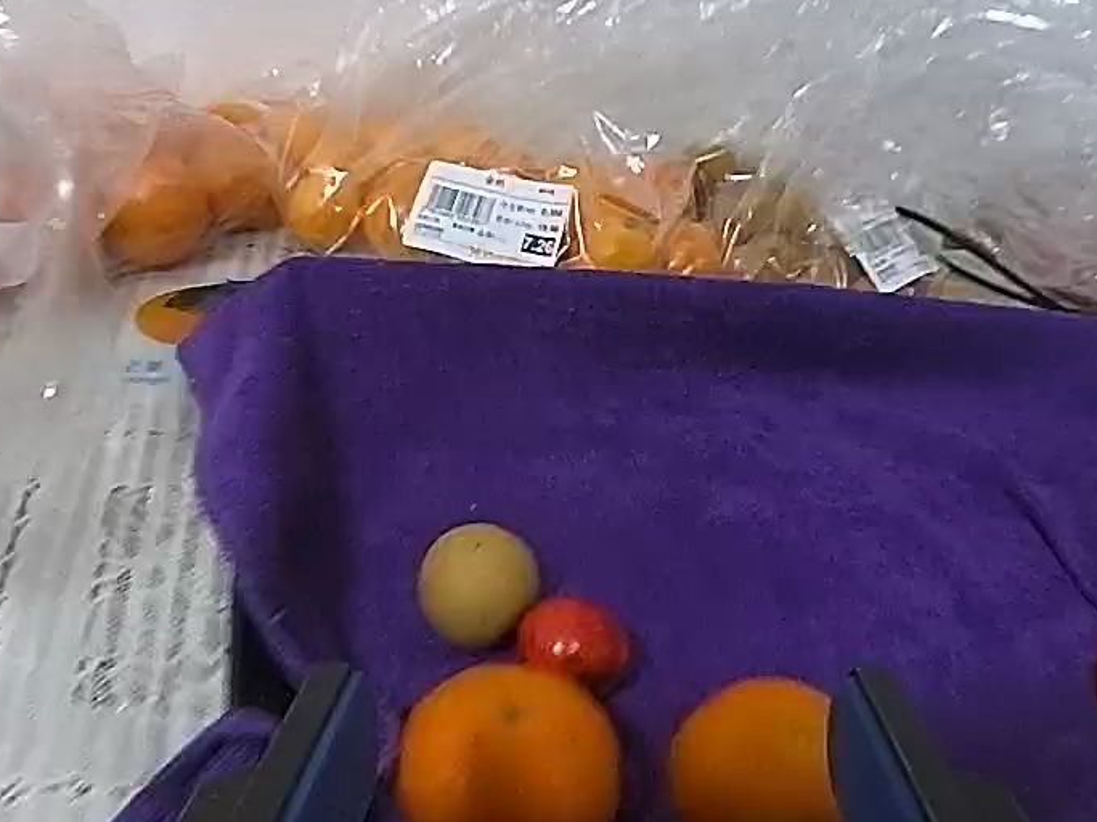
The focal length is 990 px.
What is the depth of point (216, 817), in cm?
8.6
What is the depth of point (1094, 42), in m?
0.394
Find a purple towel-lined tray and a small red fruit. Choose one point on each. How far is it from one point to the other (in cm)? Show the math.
Purple towel-lined tray: at (782, 474), depth: about 29.1 cm
Small red fruit: at (569, 634), depth: about 20.1 cm
Offset in the image plane: about 6.7 cm
Depth offset = 29.1 - 20.1 = 9.0 cm
Straight-line distance = sqrt(offset in the image plane^2 + depth offset^2) = sqrt(6.7^2 + 9.0^2) = 11.2 cm
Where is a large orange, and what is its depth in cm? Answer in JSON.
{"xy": [506, 765], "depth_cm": 16.3}
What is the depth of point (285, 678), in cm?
17.3
